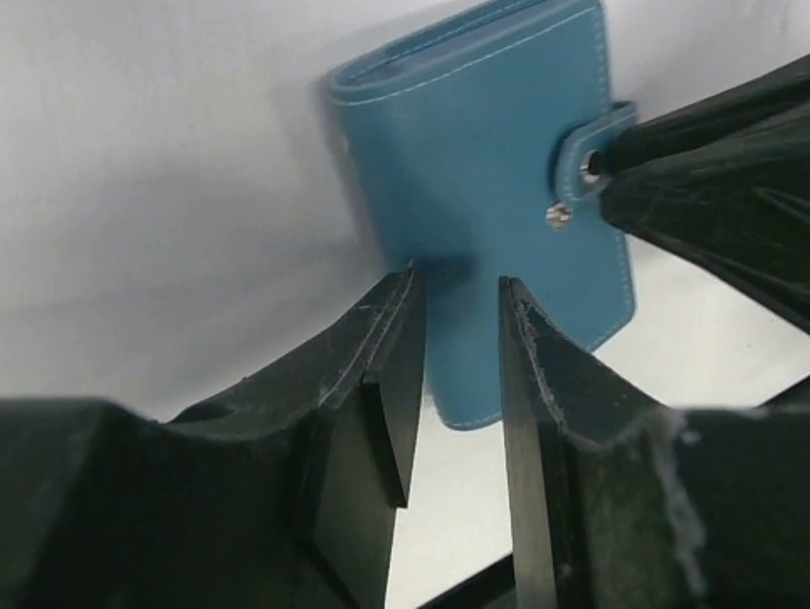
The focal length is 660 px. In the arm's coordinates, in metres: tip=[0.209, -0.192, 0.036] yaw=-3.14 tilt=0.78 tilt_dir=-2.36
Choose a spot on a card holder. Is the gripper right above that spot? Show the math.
Card holder: at (476, 120)
Going straight down, the gripper lands at: (417, 260)
Offset right in the picture ≈ 0.016 m
Offset up in the picture ≈ 0.034 m
Picture right, in the arm's axes = (cos(yaw), sin(yaw)) = (cos(-3.14), sin(-3.14)) = (-1.000, -0.002)
Picture up, in the arm's axes = (-sin(yaw), cos(yaw)) = (0.002, -1.000)
Move = offset right · picture right + offset up · picture up = 0.016 · (-1.000, -0.002) + 0.034 · (0.002, -1.000) = (-0.016, -0.034) m
New position = tip + move = (0.209, -0.192) + (-0.016, -0.034) = (0.193, -0.226) m
Length of the move = √((-0.016)² + (-0.034)²) = 0.038 m
Lined up (within 0.02 m)? 0.038 ≥ 0.02, so no
